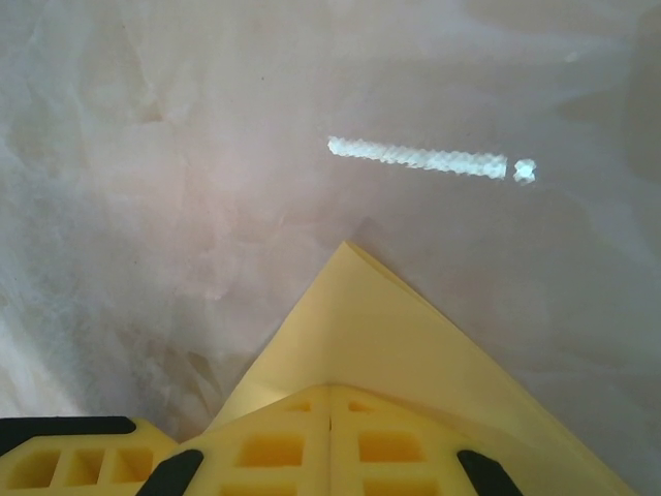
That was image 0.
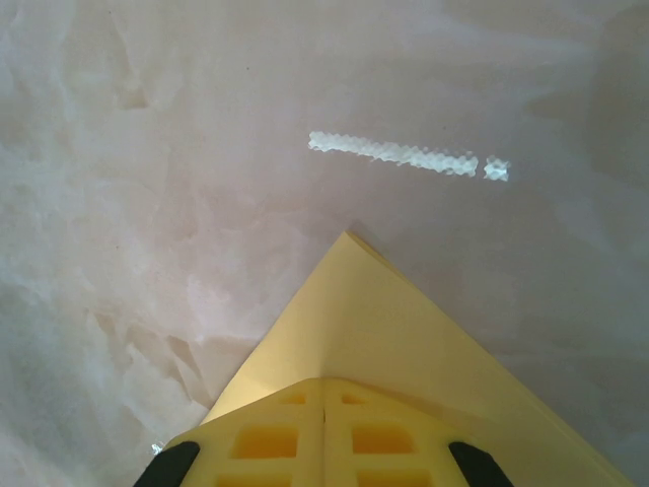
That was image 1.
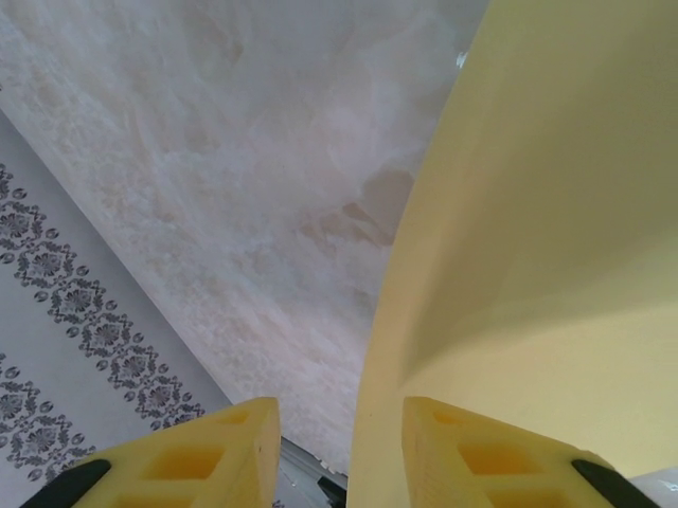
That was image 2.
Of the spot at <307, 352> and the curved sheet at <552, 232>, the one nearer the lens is the curved sheet at <552, 232>.
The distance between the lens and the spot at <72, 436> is 0.537m.
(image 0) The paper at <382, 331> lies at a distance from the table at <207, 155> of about 0.056m.
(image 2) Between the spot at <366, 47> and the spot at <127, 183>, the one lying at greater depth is the spot at <127, 183>.
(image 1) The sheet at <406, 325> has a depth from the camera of 0.078m.
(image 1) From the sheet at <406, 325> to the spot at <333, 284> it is 0.017m.
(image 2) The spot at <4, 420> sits 0.495m from the camera.
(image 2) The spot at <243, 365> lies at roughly 0.423m from the camera.
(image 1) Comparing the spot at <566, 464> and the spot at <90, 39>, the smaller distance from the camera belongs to the spot at <566, 464>.
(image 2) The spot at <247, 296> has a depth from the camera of 0.290m.
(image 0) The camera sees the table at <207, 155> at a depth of 0.094m.
